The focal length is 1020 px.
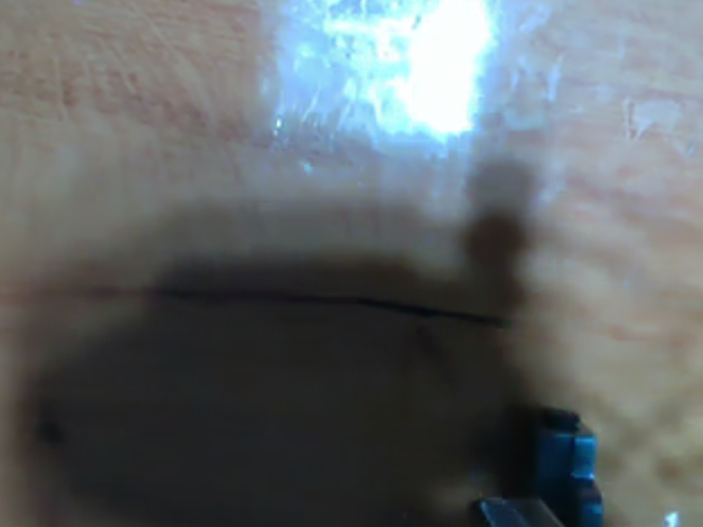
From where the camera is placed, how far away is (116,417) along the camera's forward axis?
421mm

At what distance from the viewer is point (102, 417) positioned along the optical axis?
0.42 m

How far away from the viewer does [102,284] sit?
41.4 centimetres

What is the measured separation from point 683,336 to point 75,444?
256 mm

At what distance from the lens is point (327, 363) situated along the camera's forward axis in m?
0.42

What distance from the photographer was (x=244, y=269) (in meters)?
0.41

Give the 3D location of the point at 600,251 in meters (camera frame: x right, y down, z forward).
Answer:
(0.102, -0.005, 0.417)

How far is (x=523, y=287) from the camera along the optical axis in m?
0.42

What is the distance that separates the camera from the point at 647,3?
0.41 meters

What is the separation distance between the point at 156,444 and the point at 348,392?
0.08 m

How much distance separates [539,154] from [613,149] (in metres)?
0.03

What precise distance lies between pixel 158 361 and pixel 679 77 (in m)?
0.24

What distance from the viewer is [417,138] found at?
0.41 m

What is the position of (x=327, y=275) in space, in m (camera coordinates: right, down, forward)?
(-0.010, 0.005, 0.416)

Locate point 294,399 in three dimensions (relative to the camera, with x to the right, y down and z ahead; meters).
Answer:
(-0.024, 0.057, 0.422)

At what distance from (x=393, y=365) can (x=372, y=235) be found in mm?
55

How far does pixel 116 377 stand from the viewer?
41.9 centimetres

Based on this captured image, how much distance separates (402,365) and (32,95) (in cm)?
18.4
